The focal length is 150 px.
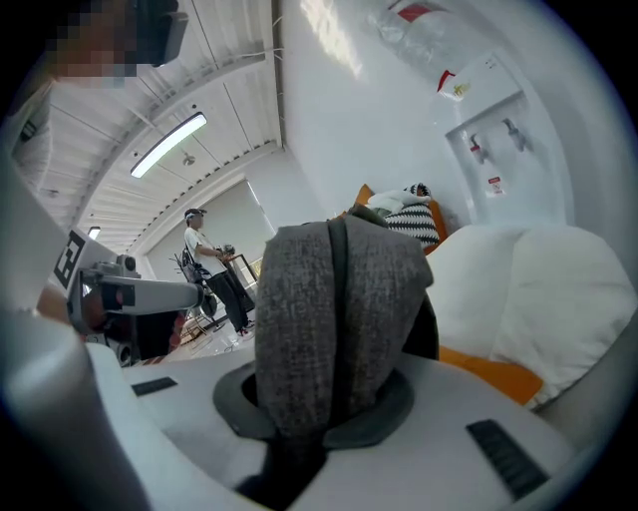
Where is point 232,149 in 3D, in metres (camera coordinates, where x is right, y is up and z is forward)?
(-1.621, 2.066, 2.220)

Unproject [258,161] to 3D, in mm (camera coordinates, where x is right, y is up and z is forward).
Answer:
(-1262, 2045, 2684)

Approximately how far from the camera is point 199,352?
1.685 metres

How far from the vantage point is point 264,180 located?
2752 millimetres

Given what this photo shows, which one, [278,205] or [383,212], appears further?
[278,205]

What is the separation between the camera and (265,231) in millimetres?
2982

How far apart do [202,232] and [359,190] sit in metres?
3.302

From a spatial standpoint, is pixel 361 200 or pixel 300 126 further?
pixel 300 126

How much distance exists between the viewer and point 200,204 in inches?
106.57

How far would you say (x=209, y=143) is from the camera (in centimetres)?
175.5

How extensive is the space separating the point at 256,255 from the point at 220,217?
3.860 ft

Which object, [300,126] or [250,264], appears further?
[250,264]

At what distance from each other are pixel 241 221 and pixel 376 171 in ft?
9.198

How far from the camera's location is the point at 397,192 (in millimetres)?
685

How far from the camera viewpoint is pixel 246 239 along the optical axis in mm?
2954

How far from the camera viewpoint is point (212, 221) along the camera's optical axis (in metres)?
2.828

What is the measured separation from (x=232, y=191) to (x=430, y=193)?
3.442 metres

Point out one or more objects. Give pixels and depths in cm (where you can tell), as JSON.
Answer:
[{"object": "person", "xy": [204, 264], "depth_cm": 151.9}, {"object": "grey fabric", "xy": [329, 299]}]
